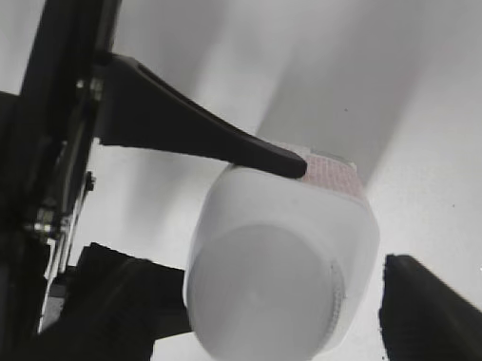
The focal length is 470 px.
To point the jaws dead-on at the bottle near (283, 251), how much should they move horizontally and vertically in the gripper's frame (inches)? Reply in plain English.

0.2 inches to the right and 0.3 inches up, then it's aligned.

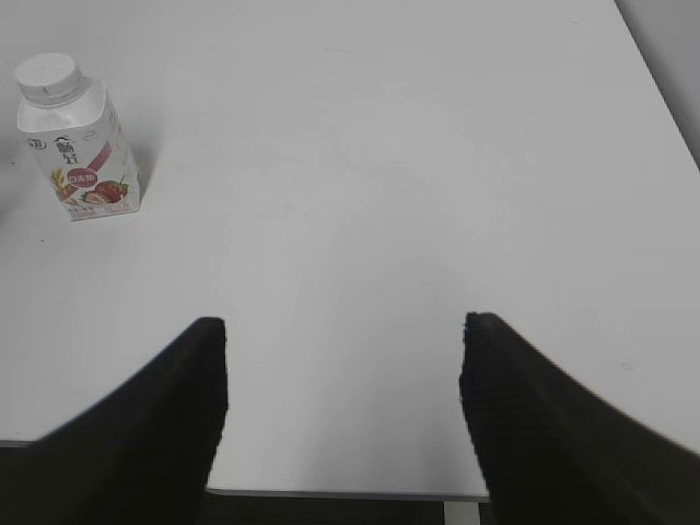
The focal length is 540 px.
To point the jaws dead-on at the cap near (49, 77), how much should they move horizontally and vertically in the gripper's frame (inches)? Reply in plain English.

7.2 inches to the left and 1.1 inches up, then it's aligned.

